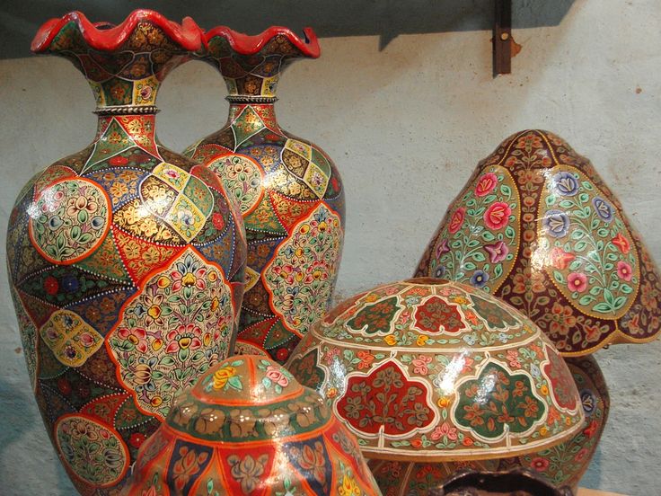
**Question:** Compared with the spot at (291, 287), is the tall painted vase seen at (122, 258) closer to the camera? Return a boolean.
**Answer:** True

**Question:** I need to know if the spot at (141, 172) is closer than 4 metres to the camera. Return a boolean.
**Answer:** True

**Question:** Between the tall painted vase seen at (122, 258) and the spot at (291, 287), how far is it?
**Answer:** It's about 0.4 metres.

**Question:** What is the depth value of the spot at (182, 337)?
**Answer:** It's roughly 2.0 metres from the lens.

